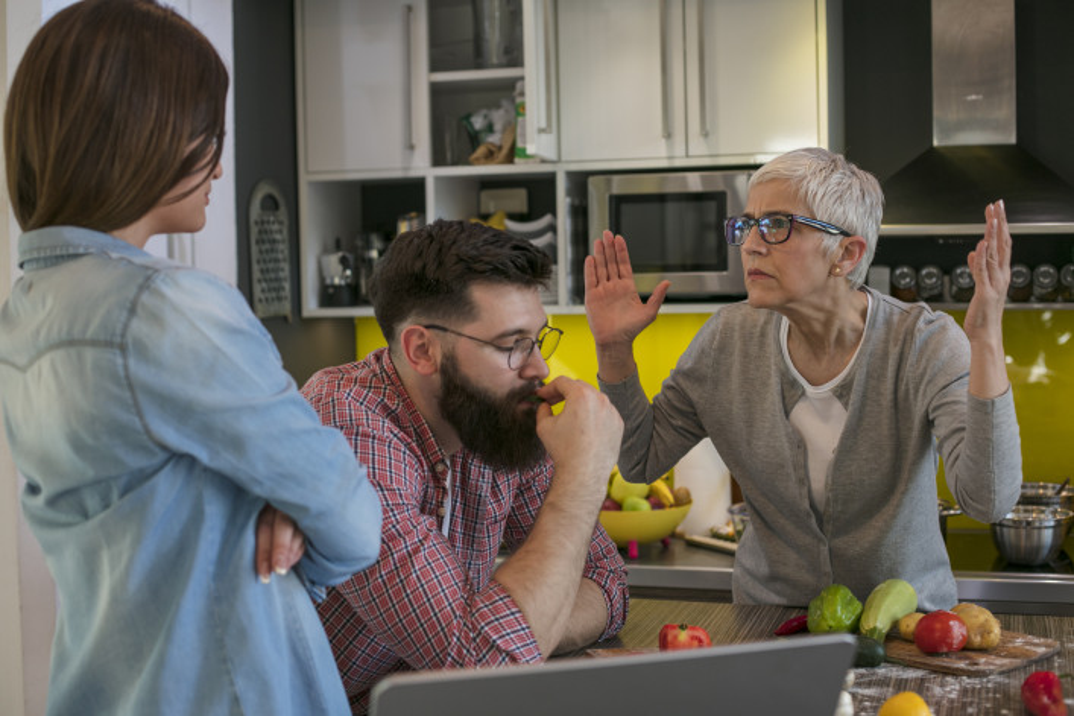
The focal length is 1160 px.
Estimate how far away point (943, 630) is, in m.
1.662
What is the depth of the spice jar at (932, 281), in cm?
348.0
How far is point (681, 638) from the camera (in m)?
1.671
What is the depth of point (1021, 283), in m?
3.445
